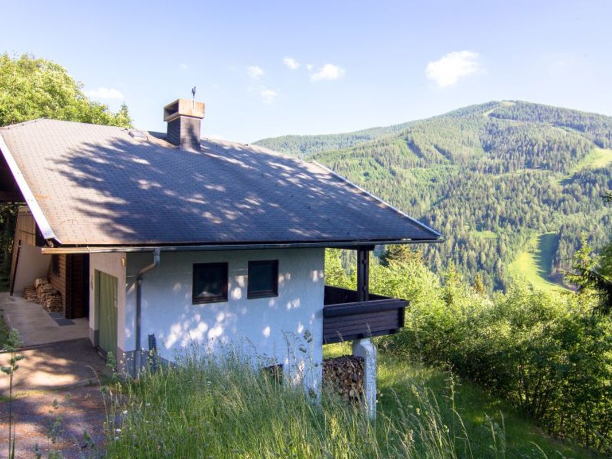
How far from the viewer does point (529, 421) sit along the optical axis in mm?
14929

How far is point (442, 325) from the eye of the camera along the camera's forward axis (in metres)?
17.7

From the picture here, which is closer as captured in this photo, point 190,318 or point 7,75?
point 190,318

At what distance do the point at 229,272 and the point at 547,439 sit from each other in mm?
10979

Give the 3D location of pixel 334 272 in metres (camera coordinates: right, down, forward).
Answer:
(1.71, 2.64, 28.30)

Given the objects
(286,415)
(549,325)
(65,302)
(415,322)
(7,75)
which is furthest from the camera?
(7,75)

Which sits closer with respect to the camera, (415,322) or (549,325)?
(549,325)

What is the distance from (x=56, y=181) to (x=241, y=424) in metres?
6.50

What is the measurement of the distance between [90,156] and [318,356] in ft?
22.0

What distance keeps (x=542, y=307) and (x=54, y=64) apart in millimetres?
37670

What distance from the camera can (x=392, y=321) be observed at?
11.5 m

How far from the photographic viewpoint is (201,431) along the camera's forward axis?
3893 millimetres

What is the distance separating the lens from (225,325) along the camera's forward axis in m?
9.10

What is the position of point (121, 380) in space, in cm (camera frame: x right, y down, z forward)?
(-303, 249, 761)

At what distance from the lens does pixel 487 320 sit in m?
16.9

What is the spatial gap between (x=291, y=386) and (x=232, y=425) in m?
0.93

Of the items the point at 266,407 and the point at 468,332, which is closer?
the point at 266,407

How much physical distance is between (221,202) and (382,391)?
27.2ft

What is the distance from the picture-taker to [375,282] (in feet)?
79.6

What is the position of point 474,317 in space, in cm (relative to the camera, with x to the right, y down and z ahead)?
(623, 327, 1729)

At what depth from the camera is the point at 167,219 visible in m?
8.29

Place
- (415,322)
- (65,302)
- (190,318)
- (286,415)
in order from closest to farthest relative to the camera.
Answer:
(286,415) → (190,318) → (65,302) → (415,322)

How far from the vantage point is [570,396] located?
14.2 m
